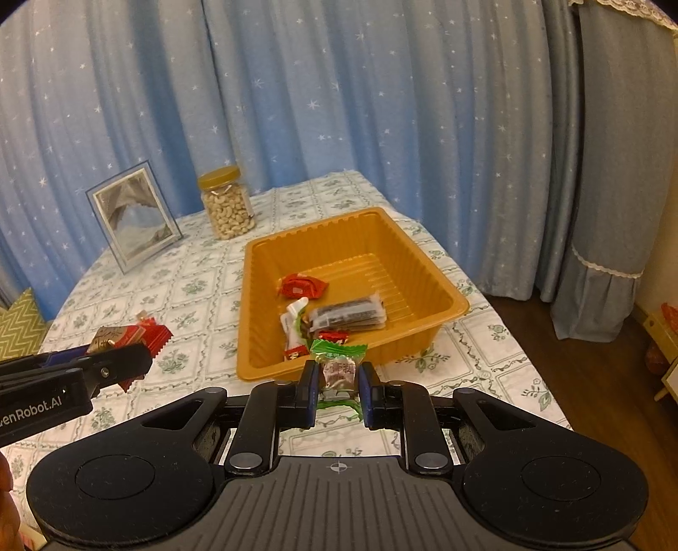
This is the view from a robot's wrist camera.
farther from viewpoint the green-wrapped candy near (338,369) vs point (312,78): point (312,78)
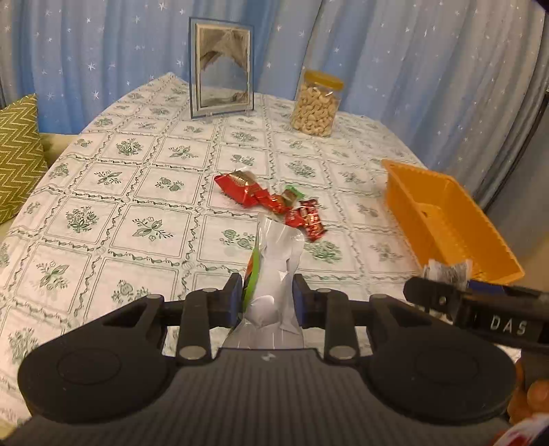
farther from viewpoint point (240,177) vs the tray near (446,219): tray near (446,219)
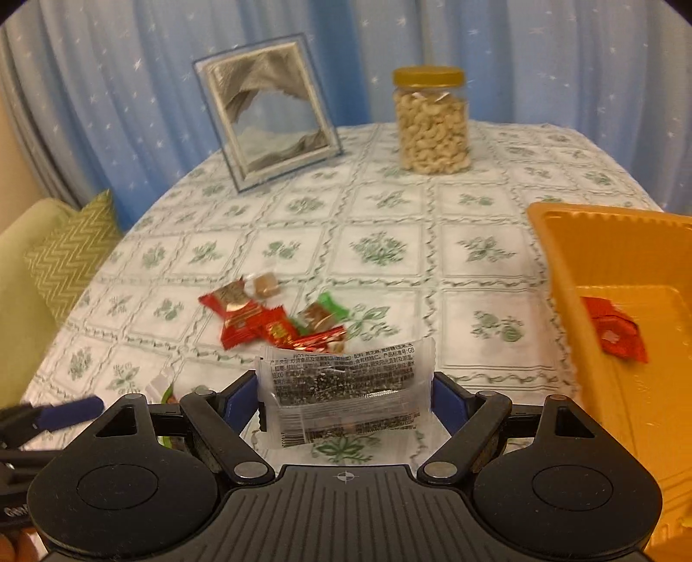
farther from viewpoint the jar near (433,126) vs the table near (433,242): jar
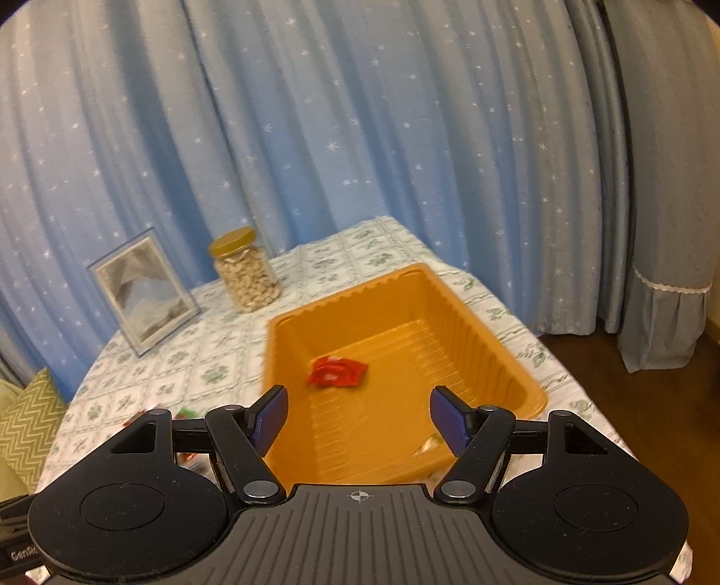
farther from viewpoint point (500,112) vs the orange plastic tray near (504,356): point (500,112)
